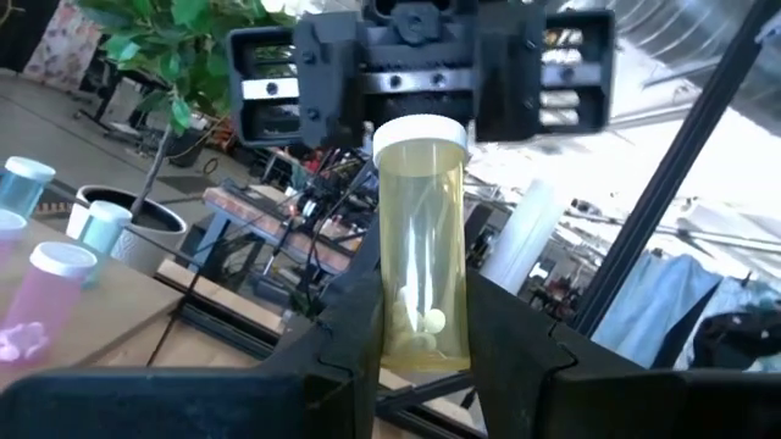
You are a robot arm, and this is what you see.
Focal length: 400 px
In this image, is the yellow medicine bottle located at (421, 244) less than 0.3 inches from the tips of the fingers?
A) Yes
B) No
B)

